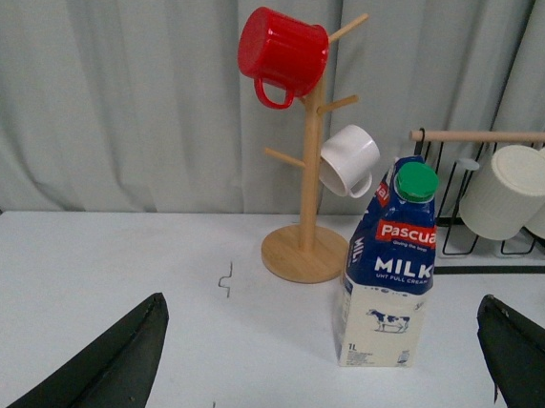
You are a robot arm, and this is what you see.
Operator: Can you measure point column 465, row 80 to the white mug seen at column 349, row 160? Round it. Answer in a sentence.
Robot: It's about 20 cm.
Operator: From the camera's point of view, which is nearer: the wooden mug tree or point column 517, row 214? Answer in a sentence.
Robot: Point column 517, row 214 is in front.
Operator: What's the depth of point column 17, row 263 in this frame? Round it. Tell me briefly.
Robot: Looks like 52 cm.
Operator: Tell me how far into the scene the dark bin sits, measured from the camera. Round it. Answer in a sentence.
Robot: The camera can't see the dark bin from here.
